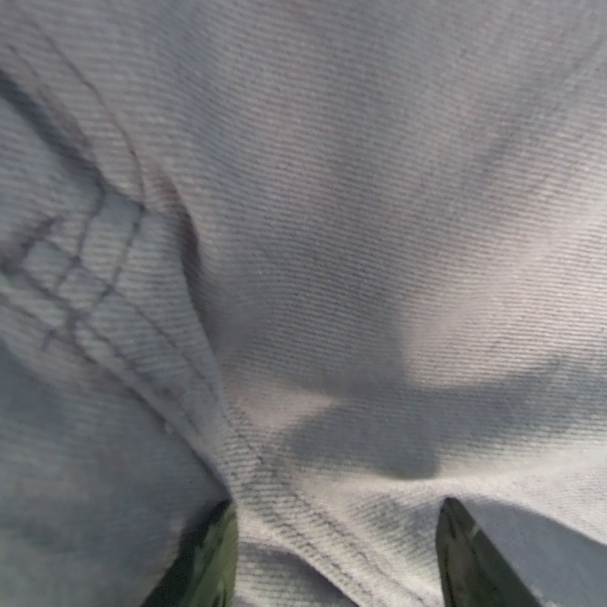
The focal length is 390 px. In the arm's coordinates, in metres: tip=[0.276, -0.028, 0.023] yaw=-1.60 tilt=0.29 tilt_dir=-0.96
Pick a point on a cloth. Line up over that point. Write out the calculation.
Cloth: pixel (340, 220)
Going straight down, the gripper lands at: (321, 472)
Error right in the picture ≈ 0.005 m
Error up in the picture ≈ 0.063 m
Picture right, in the arm's axes = (cos(yaw), sin(yaw)) = (cos(-1.60), sin(-1.60)) = (-0.029, -1.000)
Picture up, in the arm's axes = (-sin(yaw), cos(yaw)) = (1.000, -0.029)
Move = error right × picture right + error up × picture up = 0.005 × (-0.029, -1.000) + 0.063 × (1.000, -0.029) = (0.063, -0.007) m
Goal = tip + move = (0.276, -0.028) + (0.063, -0.007) = (0.339, -0.035) m
Length of the move = √(0.063² + (-0.007)²) = 0.063 m
Lined up to begin with (within 0.02 m)? 0.063 ≥ 0.02, so no
